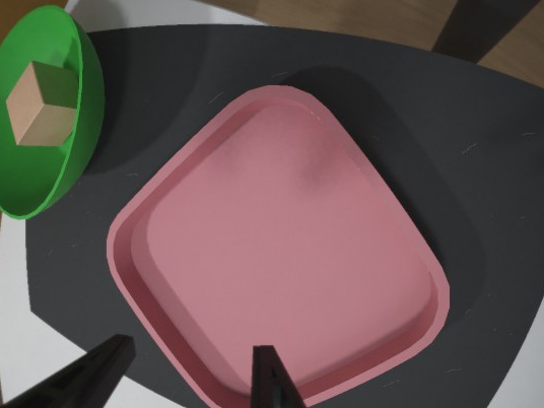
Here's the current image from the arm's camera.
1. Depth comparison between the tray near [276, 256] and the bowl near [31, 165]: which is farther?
The bowl
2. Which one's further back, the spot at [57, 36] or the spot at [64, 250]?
The spot at [64, 250]
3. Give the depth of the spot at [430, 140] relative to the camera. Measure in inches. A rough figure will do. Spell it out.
Seven inches
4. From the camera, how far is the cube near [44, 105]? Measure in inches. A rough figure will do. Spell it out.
Seven inches
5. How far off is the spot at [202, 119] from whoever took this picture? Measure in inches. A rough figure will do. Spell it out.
Eight inches
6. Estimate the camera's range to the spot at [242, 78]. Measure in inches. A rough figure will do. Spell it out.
Eight inches
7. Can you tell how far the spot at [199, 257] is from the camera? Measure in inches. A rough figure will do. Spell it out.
Nine inches
